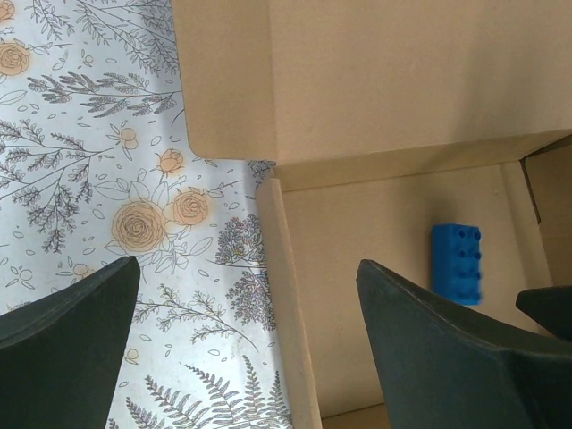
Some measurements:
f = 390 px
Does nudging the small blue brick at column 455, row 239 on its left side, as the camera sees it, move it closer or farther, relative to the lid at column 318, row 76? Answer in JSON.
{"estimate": "farther"}
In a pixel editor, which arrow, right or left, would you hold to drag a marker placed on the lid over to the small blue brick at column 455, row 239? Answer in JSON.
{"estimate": "right"}
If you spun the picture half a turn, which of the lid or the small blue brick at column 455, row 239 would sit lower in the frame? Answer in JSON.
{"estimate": "the lid"}
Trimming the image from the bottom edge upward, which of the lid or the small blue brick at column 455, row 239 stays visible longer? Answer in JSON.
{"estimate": "the lid"}
